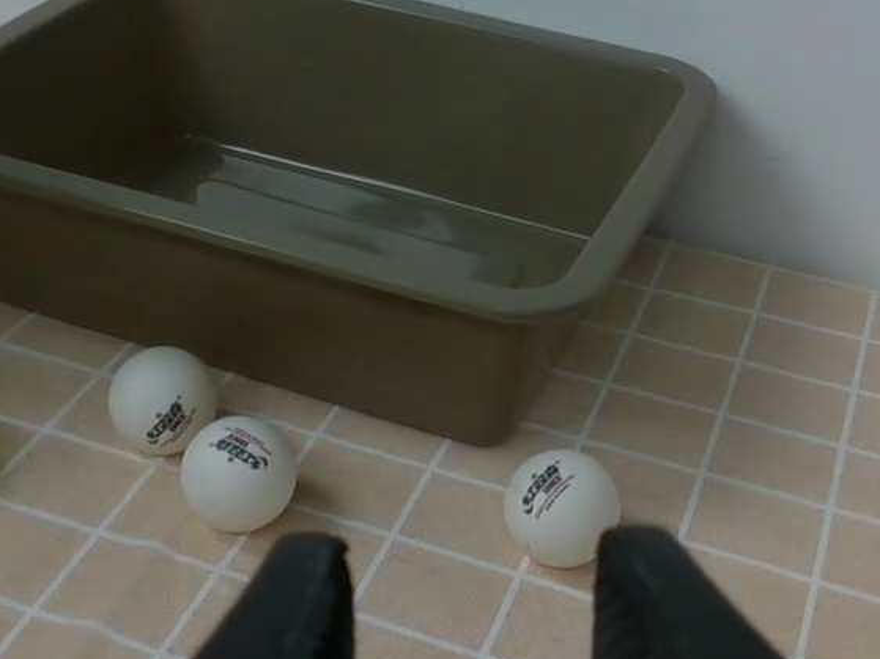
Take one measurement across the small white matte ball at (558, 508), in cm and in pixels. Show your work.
Actual span ≈ 3.9 cm
Endpoints: (528, 554), (592, 459)
Apparent span = √((592 − 528)² + (554 − 459)²) = 115 px
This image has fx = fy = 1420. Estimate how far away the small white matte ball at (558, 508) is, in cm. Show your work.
Depth = focal length × actual span / apparent span = 1420 × 3.9 / 115 = 48.2 cm
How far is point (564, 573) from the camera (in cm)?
49.9
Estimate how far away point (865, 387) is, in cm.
60.0
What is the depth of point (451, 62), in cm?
67.5
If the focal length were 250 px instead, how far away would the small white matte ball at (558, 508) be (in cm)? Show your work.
Depth = focal length × actual span / apparent span = 250 × 3.9 / 115 = 8.5 cm
